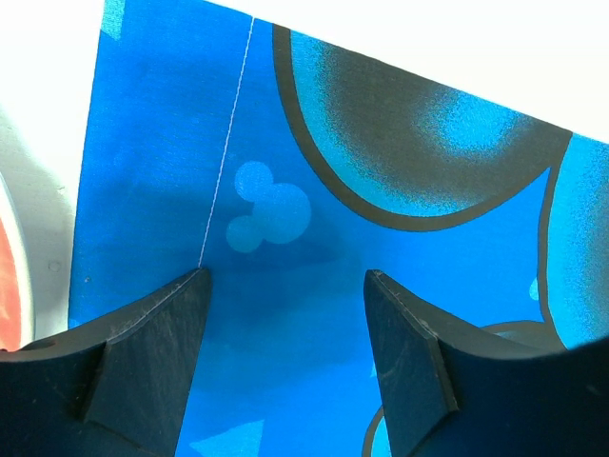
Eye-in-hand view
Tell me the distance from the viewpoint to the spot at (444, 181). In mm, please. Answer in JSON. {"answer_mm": 159}
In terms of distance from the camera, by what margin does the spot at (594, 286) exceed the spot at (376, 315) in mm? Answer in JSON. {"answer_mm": 71}
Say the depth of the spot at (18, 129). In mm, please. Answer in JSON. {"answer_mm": 117}
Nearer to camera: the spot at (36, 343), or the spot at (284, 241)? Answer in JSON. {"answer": "spot at (36, 343)"}
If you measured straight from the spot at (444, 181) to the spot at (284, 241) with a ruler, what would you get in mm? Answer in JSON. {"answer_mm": 74}
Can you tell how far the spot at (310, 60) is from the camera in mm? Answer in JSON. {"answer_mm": 132}
